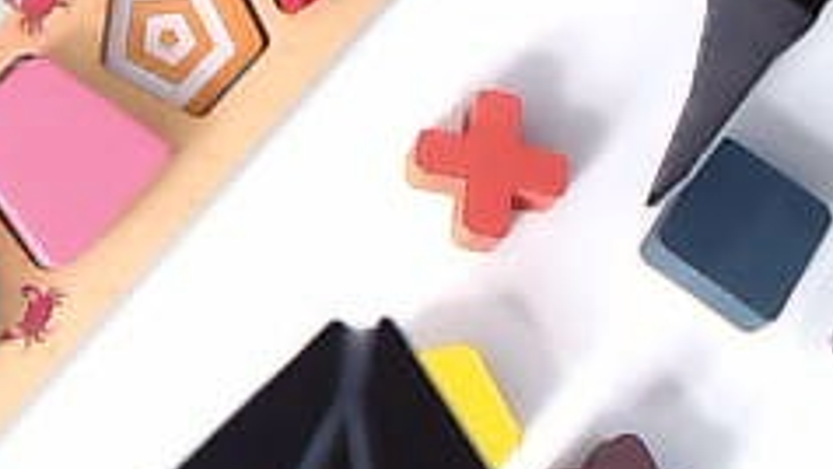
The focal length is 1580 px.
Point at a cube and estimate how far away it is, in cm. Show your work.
Pixel: (743, 236)
Opposite edges: (680, 191), (799, 277)
Span in the image = sqrt((799 - 680)^2 + (277 - 191)^2) = 147 px
Real span ≈ 3.0 cm
Depth = focal length * real span / span in the image = 1580 * 3.0 / 147 = 32.2 cm
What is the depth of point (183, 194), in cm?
30.2
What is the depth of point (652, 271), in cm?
32.9
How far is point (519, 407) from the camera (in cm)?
31.2
